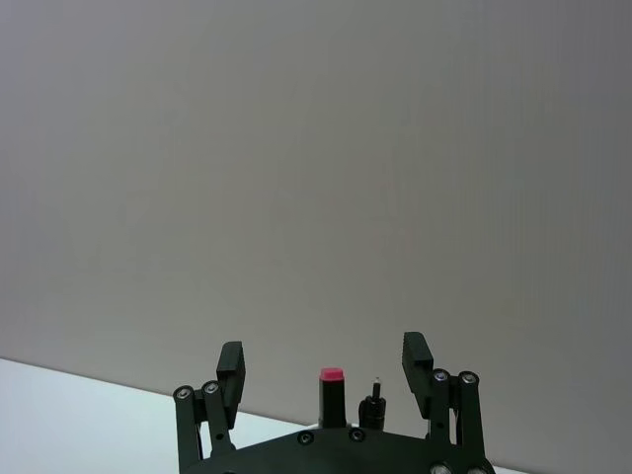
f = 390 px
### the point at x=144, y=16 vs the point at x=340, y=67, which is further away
the point at x=144, y=16

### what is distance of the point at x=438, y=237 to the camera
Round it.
I'd say 10 in.

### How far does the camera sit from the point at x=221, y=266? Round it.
Approximately 14 in.

